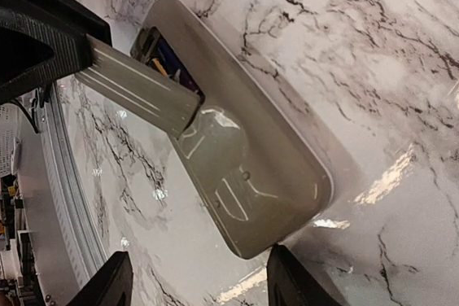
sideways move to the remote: 1.0cm left.
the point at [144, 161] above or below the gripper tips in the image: Above.
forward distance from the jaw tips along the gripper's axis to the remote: 5.8cm.
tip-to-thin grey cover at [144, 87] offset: 2.1cm left, 5.1cm up and 4.1cm forward.
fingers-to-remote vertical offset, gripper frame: 5.5cm up.
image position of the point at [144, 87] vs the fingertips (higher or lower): Higher.
